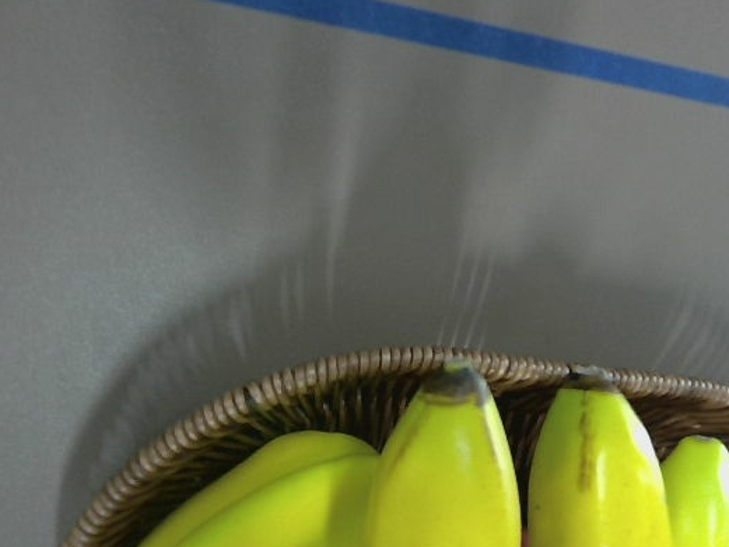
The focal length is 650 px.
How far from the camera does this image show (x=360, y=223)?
0.222m

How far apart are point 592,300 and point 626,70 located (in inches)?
3.48

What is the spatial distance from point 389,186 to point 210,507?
11.8cm

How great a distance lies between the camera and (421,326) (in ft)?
0.796

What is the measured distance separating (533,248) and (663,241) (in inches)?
2.25

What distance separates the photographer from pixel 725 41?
0.230m

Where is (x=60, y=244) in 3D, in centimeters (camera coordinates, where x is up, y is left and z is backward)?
(0.9, 9.4, -20.2)

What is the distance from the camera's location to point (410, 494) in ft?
0.482

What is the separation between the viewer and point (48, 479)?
230 mm

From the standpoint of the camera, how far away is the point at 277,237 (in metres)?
0.218

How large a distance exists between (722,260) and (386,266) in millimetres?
145

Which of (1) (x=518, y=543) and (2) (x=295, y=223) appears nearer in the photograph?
(1) (x=518, y=543)

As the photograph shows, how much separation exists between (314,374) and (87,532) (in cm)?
8.1

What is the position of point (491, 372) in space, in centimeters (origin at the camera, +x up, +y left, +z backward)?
(-3.1, -4.0, -20.3)

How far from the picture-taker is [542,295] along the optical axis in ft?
0.822

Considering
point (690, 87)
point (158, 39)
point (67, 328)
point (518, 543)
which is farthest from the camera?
point (690, 87)

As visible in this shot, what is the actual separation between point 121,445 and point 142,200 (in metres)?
0.090

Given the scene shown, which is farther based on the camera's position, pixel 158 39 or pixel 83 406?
pixel 83 406

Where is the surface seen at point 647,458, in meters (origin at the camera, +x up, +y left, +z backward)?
(-0.053, -0.081, -0.185)

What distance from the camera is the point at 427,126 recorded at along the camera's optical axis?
216 mm

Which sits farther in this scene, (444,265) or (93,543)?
(444,265)

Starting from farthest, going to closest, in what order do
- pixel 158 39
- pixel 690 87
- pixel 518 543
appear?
pixel 690 87 → pixel 158 39 → pixel 518 543

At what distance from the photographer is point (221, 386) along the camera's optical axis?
23.2 centimetres
